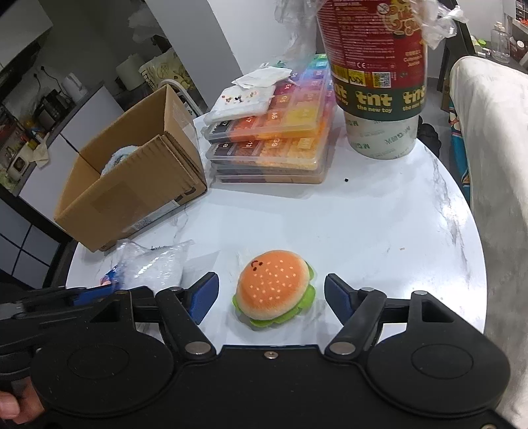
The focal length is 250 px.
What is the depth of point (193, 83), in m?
0.944
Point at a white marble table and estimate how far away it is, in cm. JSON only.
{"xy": [379, 211], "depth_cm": 21.1}
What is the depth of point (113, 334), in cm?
5.4
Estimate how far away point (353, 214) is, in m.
0.219
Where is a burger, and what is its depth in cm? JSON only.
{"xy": [274, 292], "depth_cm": 16.9}
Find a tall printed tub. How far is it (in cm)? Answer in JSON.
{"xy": [379, 89], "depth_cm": 17.1}
